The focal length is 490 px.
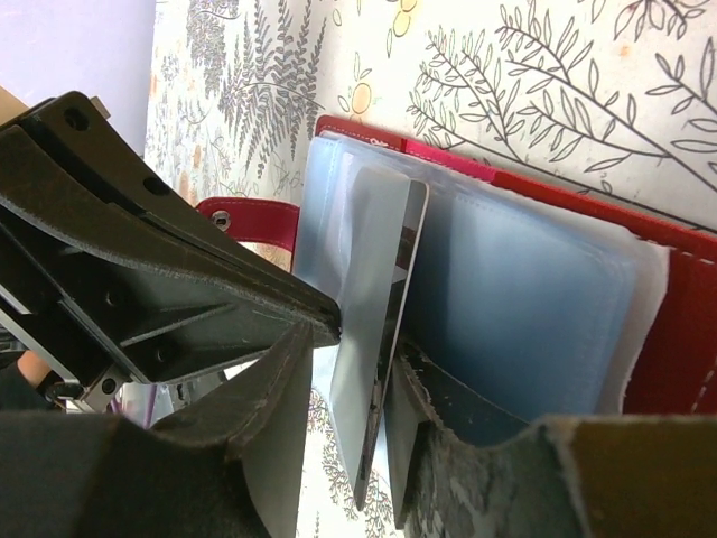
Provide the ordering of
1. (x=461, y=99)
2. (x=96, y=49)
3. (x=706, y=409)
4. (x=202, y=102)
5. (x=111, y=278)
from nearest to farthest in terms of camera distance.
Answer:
(x=706, y=409) → (x=461, y=99) → (x=111, y=278) → (x=202, y=102) → (x=96, y=49)

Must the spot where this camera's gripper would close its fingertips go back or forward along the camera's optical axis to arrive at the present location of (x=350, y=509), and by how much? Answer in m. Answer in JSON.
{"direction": "forward", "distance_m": 0.032}

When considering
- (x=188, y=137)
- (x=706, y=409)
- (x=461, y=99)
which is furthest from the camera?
(x=188, y=137)

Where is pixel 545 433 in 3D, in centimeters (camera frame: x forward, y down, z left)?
(3.3, 1.1, -1.3)

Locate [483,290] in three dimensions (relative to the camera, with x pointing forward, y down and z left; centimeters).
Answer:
(11.1, 0.5, -2.8)

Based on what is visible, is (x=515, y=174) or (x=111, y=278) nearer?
(x=515, y=174)

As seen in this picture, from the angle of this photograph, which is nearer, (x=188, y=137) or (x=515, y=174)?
(x=515, y=174)

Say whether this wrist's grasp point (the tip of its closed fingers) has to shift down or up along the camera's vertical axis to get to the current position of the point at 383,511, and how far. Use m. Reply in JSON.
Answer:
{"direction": "down", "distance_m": 0.062}

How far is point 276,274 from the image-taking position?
160 millimetres

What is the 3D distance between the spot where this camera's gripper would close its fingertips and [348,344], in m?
0.007

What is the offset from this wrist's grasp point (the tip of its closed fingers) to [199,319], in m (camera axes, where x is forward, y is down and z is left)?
(0.022, -0.002, 0.052)

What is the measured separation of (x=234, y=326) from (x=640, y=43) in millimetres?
138

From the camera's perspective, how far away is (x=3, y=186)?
0.447 ft

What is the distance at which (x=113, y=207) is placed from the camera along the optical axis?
0.500 feet

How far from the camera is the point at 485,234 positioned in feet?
0.361

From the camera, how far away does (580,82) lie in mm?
102

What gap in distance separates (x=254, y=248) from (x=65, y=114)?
0.406 feet

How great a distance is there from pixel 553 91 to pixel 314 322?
3.69 inches

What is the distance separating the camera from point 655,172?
3.50 inches

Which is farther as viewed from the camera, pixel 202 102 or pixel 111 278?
pixel 202 102

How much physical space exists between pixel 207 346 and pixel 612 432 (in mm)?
167

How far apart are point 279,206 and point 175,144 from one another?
0.960ft

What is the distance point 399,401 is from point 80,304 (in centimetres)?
12.3

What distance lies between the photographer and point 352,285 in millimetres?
155

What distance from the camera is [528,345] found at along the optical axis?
10.0 cm

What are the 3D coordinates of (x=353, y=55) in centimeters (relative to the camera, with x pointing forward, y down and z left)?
(17.9, -7.9, 0.2)

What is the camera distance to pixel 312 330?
0.147 metres
